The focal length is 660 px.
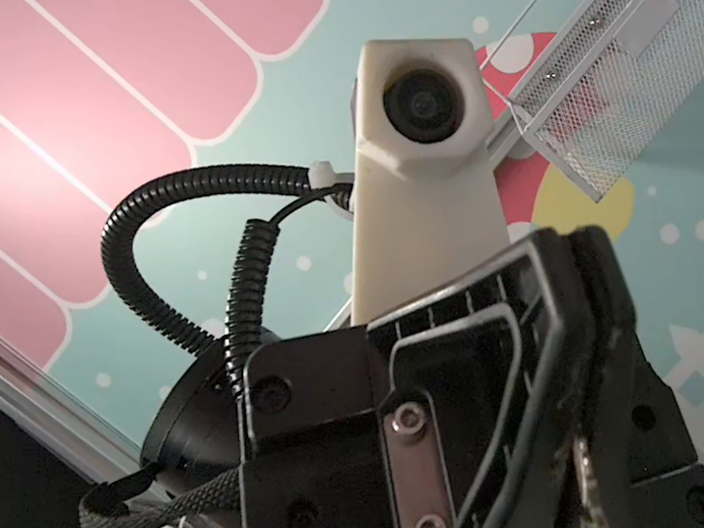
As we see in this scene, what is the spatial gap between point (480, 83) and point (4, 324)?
0.755m

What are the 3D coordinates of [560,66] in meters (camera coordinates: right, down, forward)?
(0.198, -0.178, 0.599)

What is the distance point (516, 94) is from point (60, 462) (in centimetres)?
68.1

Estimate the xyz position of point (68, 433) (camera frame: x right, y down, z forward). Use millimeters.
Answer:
(-264, 158, 828)

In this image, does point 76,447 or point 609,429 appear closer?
point 609,429

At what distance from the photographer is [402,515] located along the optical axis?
0.137 metres

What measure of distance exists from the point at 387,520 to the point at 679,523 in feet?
0.210

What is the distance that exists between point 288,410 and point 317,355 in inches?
0.47

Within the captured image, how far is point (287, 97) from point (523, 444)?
642 millimetres

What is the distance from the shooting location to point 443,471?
13.4 centimetres

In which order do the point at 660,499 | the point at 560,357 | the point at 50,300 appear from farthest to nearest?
the point at 50,300, the point at 660,499, the point at 560,357

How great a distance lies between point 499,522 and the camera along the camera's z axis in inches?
4.06

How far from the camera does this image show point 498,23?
2.063 feet

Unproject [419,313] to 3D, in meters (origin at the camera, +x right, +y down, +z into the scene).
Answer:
(0.015, 0.009, 0.134)

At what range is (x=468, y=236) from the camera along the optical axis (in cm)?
17.9

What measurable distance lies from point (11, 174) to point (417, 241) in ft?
2.316

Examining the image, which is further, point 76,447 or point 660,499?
point 76,447

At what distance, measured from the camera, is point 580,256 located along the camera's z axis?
0.087m

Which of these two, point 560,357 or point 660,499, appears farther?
point 660,499

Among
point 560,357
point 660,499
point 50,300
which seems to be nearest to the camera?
point 560,357

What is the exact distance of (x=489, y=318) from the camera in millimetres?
104

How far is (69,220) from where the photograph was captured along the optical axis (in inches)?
31.22

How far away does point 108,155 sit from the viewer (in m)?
0.767
